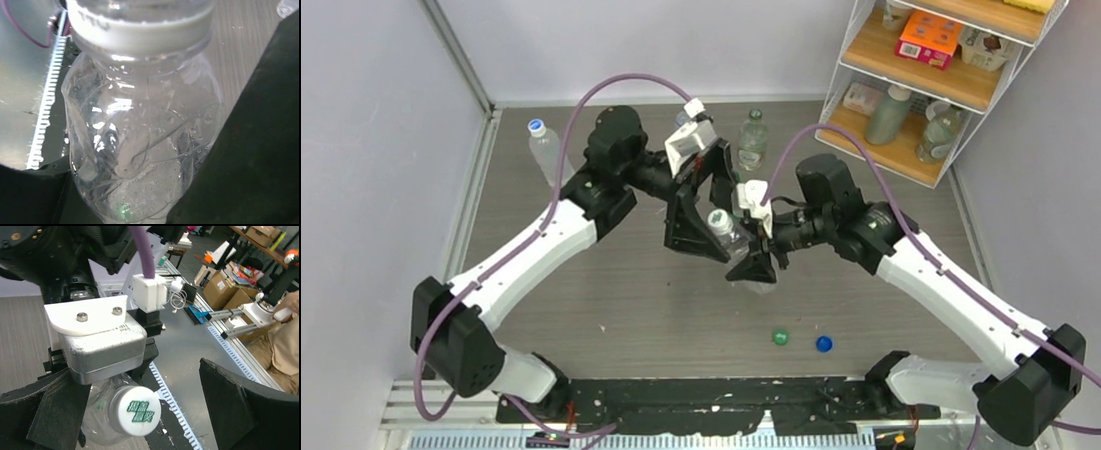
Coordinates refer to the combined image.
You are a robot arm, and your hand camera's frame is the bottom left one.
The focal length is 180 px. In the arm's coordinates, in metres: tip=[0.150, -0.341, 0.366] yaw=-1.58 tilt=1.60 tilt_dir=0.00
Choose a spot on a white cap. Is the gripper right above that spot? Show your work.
White cap: pixel (138, 410)
Spot straight below the gripper: (104, 448)
Gap right in the image ≈ -0.008 m (measured in the arm's xy plane; from this camera angle, the point appears right of the landing spot)
Gap up in the image ≈ -0.044 m (measured in the arm's xy plane; from this camera angle, the point appears above the landing spot)
Image right, in the arm's axes = (cos(yaw), sin(yaw)) = (cos(-1.58), sin(-1.58)) = (-0.009, -1.000)
Image up, in the arm's axes = (-sin(yaw), cos(yaw)) = (1.000, -0.009)
Move = gap right · image right + gap up · image up = -0.008 · (-0.009, -1.000) + (-0.044) · (1.000, -0.009) = (-0.044, 0.008) m
New position = tip + move = (0.150, -0.341) + (-0.044, 0.008) = (0.106, -0.333) m
Length of the move = √((-0.044)² + 0.008²) = 0.045 m
Lined up (within 0.02 m)? 0.045 ≥ 0.02, so no
